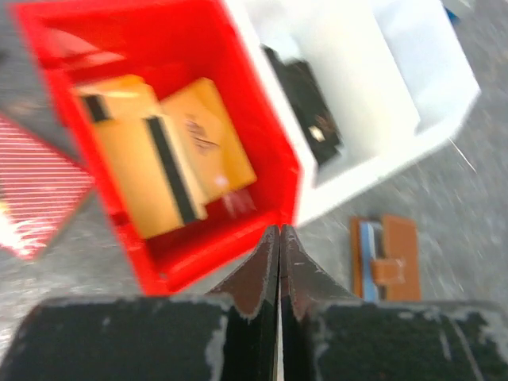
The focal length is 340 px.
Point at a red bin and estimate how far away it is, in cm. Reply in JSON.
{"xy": [168, 41], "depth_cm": 25.0}
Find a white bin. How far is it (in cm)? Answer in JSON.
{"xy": [329, 35], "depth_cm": 31.3}
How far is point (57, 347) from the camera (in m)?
0.03
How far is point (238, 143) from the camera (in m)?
0.26
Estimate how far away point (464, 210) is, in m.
0.42
